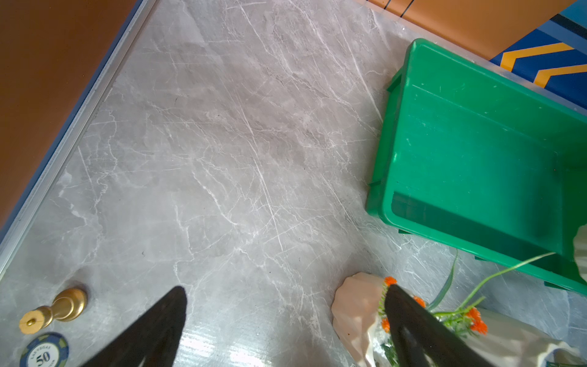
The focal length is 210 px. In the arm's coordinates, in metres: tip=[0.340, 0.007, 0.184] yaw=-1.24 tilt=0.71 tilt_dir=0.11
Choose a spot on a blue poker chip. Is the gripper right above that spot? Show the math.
Blue poker chip: pixel (46, 352)
Where the gripper would land: (262, 254)
Gap right in the picture ≈ -0.212 m
Gap up in the picture ≈ -0.084 m
Picture right, in the arm's axes = (cos(yaw), sin(yaw)) = (cos(-1.24), sin(-1.24)) = (0.325, -0.946)
Picture up, in the arm's axes = (-sin(yaw), cos(yaw)) = (0.946, 0.325)
Move = gap right × picture right + gap up × picture up = -0.212 × (0.325, -0.946) + (-0.084) × (0.946, 0.325) = (-0.148, 0.173) m
New position = tip + move = (0.340, 0.007) + (-0.148, 0.173) = (0.192, 0.180) m
Distance to move = √((-0.148)² + 0.173²) = 0.228 m
Lined up (within 0.02 m)? 0.228 ≥ 0.02, so no
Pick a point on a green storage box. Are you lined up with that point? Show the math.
Green storage box: pixel (480, 182)
Where the gripper would land: (262, 254)
Gap right in the picture ≈ 0.343 m
Gap up in the picture ≈ 0.097 m
Picture right, in the arm's axes = (cos(yaw), sin(yaw)) = (cos(-1.24), sin(-1.24)) = (0.325, -0.946)
Picture up, in the arm's axes = (-sin(yaw), cos(yaw)) = (0.946, 0.325)
Move = gap right × picture right + gap up × picture up = 0.343 × (0.325, -0.946) + 0.097 × (0.946, 0.325) = (0.203, -0.293) m
New position = tip + move = (0.340, 0.007) + (0.203, -0.293) = (0.543, -0.286) m
Distance to move = √(0.203² + (-0.293)²) = 0.356 m
Lined up (within 0.02 m)? 0.356 ≥ 0.02, so no
